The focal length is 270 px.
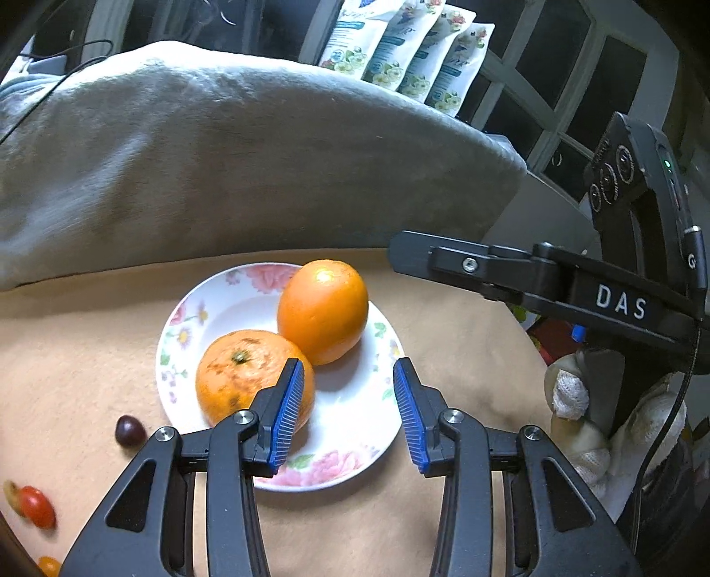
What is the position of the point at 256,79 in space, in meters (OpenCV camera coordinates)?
(-0.063, -0.145, 0.133)

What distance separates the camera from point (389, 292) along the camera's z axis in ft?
0.942

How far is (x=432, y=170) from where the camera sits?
10.04 inches

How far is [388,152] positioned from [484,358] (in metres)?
0.237

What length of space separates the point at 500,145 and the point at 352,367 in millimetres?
323

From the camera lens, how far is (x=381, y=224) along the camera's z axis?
290 mm

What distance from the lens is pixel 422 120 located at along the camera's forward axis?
0.675 ft

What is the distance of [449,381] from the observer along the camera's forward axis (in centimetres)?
23.9

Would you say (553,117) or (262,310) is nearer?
(262,310)

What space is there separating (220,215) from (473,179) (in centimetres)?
27.7

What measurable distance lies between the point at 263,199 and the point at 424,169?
0.531ft

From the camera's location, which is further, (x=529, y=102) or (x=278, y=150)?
(x=529, y=102)

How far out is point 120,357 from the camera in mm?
148

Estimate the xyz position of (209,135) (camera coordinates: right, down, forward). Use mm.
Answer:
(-93, -106, 141)

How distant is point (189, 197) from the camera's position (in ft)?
0.540

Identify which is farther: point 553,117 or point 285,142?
point 553,117

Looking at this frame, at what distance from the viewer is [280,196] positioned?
0.209m
